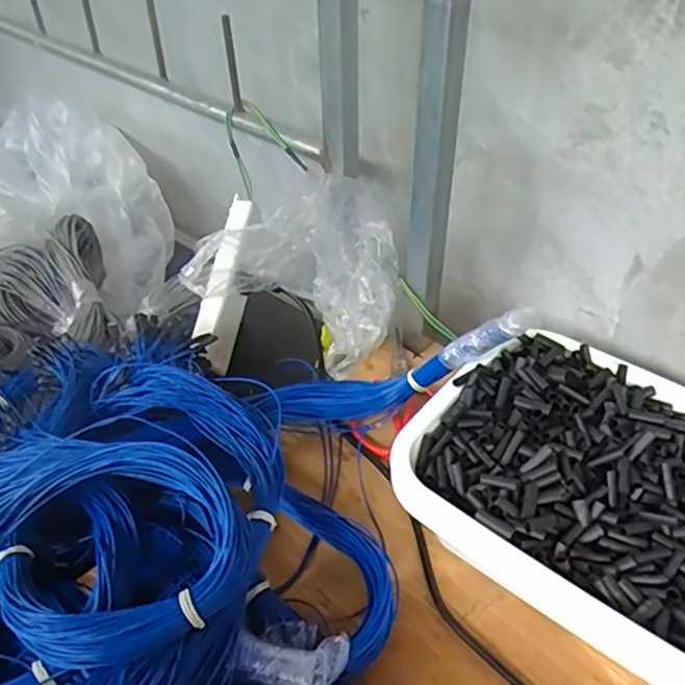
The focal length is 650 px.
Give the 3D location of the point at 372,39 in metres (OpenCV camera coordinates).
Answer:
(0.028, -0.284, 0.605)

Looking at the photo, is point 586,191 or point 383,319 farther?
point 383,319

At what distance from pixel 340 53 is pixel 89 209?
434mm

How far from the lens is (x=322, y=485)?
544mm

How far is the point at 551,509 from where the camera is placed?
42.5 cm

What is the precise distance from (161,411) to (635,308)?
0.413m

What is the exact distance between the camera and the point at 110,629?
14.64 inches

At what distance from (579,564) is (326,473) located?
0.731 ft

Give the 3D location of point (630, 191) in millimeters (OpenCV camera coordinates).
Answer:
(231, -122, 520)

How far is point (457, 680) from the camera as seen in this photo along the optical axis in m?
0.423

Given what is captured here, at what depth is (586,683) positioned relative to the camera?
419 millimetres

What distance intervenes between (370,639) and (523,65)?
44.8cm

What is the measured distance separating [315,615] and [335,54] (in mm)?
446

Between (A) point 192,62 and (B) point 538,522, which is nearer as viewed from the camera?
(B) point 538,522

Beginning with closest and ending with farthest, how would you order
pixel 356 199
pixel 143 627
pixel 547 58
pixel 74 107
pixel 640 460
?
pixel 143 627 → pixel 640 460 → pixel 547 58 → pixel 356 199 → pixel 74 107

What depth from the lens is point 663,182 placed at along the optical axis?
1.641 ft

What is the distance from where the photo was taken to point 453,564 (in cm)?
48.5

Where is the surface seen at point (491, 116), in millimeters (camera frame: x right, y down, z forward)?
(133, -201, 575)

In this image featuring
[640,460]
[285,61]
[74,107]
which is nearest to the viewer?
[640,460]

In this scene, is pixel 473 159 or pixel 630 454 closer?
pixel 630 454

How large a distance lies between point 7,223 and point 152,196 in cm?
18.0

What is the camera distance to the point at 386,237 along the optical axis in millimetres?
603

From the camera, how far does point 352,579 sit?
48.1 centimetres
